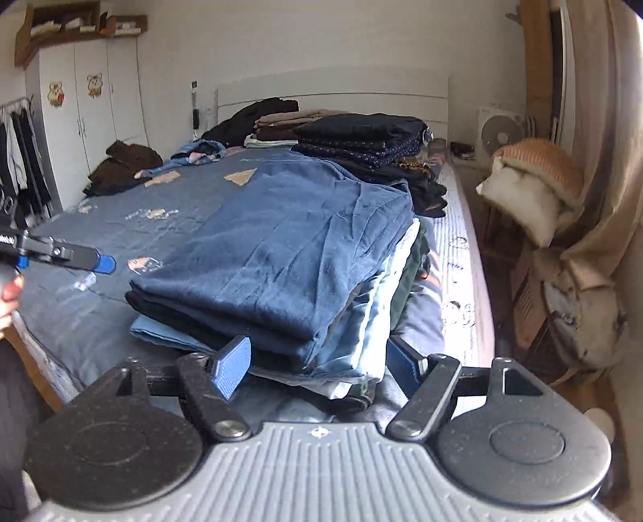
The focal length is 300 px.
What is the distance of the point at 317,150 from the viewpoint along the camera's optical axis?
0.62m

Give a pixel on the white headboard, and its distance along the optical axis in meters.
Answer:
(334, 90), 1.691 meters

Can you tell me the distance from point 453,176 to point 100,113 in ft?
9.77

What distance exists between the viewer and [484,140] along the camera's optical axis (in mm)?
1214

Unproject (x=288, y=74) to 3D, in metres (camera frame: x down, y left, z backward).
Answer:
(-1.344, 0.199, -1.729)

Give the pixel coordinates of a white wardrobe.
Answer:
[80,96]

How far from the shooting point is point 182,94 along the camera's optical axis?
213.8 centimetres

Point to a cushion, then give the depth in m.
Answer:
(535, 181), 0.737 m

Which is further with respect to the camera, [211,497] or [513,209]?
[513,209]

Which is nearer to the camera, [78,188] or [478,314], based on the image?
[478,314]

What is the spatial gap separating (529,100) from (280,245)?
174.9cm

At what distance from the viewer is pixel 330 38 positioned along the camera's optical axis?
1.53 metres

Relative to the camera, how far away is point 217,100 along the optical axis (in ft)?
6.60

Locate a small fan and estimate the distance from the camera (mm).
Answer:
[500, 135], 1145 mm

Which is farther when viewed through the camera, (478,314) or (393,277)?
(478,314)

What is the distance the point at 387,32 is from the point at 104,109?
2.55 meters

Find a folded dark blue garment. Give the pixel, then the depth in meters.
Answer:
(277,257), 0.267 meters

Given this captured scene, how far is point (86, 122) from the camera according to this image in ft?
6.12

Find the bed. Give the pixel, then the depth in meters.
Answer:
[121,225], 0.715 meters

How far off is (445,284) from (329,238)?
0.972 ft

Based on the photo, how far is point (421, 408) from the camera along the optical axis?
64mm

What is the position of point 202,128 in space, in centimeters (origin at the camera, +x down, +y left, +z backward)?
(-123.4, 100.3, -225.3)

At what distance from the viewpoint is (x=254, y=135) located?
1.61 meters
